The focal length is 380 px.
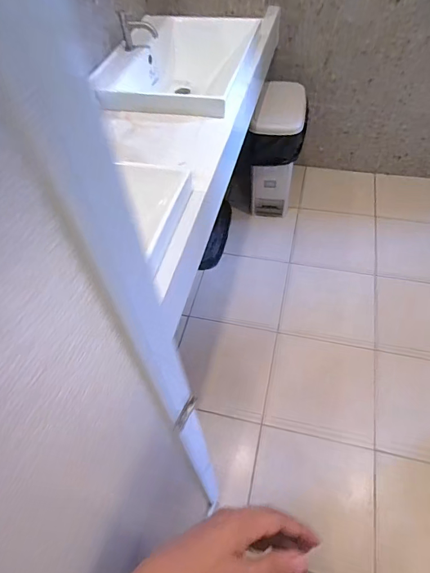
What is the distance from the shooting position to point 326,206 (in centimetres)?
211.2

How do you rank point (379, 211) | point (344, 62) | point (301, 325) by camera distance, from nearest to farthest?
point (301, 325)
point (344, 62)
point (379, 211)

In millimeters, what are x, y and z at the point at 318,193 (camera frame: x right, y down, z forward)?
(592, -531, 2169)

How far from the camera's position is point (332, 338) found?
1.611m

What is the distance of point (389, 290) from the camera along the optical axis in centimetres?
172.2

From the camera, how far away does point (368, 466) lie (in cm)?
130.8

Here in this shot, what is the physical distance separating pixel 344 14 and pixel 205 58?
29.89 inches

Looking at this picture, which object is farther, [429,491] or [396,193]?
[396,193]

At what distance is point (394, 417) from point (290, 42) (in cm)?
178.5

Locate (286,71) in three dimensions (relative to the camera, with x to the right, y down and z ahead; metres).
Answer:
(0.373, -1.120, 1.967)

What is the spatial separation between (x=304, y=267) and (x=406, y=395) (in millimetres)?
719

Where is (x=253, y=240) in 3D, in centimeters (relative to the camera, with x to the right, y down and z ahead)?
(20.3, -24.5, 199.2)

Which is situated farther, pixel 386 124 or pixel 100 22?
pixel 386 124

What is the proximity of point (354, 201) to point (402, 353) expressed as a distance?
985mm

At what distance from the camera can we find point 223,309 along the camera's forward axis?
173.6 centimetres

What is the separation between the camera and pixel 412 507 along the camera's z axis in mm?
1287

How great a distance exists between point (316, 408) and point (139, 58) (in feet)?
4.919

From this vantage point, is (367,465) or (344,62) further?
(344,62)

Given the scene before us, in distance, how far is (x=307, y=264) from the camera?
6.097ft

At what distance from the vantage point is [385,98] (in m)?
1.963

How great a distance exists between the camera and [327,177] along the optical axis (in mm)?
2243

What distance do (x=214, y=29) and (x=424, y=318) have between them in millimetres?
1514

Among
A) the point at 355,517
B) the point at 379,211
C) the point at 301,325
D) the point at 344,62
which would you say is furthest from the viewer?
the point at 379,211
